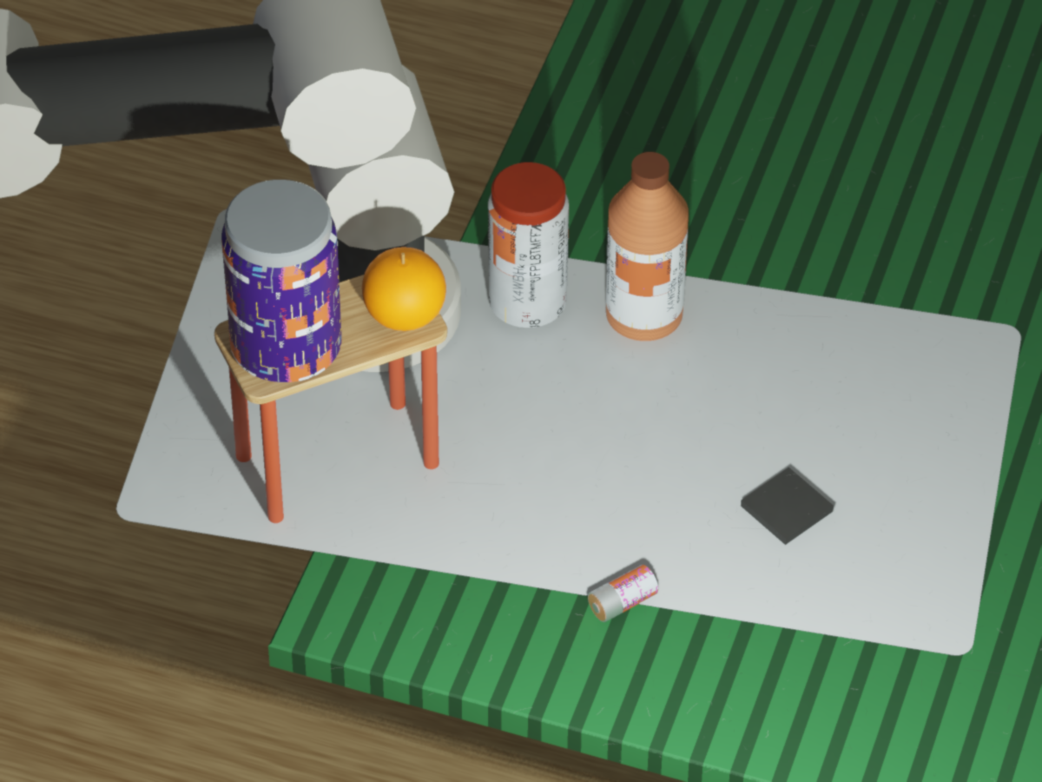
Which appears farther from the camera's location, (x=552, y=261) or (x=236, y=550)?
(x=236, y=550)

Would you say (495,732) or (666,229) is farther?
(495,732)

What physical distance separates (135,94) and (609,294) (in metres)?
0.44

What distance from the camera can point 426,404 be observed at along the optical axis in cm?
303.0

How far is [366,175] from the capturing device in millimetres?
2990

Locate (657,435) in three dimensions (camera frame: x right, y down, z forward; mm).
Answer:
(111, 36, 3115)

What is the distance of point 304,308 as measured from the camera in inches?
113.18

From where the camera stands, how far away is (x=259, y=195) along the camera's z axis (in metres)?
2.87

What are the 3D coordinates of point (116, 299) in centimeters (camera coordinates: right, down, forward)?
(-43.5, -9.9, 412.5)

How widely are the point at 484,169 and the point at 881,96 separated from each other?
0.95 meters

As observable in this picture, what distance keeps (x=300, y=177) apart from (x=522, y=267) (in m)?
1.15

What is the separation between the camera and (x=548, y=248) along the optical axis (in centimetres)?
311.4

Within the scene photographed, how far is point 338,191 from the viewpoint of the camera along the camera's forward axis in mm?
2995

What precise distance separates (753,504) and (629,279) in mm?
217

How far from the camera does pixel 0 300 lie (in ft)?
13.53

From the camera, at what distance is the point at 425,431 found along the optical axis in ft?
10.03

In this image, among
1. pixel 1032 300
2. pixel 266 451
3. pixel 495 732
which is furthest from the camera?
pixel 495 732
